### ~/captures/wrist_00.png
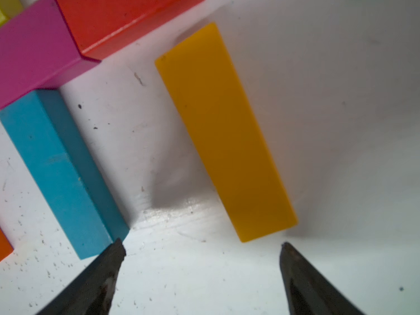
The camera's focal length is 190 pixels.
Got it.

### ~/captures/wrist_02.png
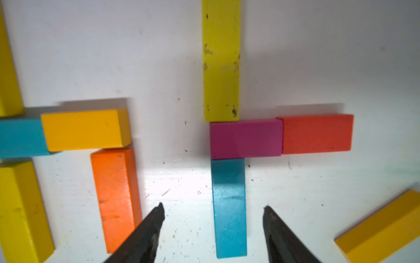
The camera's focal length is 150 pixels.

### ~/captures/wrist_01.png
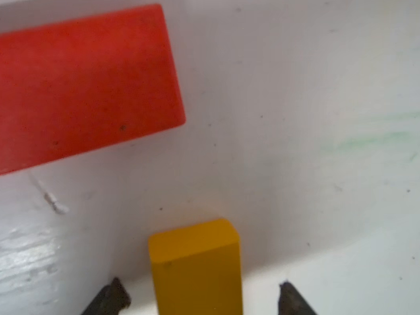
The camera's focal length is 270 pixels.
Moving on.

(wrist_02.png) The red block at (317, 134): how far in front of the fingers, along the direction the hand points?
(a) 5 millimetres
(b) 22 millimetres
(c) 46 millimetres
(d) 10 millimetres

c

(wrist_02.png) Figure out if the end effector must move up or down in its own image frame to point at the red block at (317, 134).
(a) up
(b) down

a

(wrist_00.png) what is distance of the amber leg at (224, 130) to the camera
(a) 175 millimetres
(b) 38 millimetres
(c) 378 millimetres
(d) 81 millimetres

d

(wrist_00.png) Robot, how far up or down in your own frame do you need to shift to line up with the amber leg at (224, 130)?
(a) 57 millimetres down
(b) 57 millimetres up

b

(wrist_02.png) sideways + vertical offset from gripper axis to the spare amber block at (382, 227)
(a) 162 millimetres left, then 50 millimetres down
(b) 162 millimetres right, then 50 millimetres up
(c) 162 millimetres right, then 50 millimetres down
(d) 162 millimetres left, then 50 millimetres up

c

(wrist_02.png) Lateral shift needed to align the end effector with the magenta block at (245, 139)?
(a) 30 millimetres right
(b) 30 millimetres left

a

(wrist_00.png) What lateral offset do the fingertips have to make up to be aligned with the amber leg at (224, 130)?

12 millimetres right

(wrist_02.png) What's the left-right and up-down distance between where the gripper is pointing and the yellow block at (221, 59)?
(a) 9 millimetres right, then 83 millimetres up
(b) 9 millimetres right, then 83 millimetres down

a

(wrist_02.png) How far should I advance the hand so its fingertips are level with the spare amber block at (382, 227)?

24 millimetres

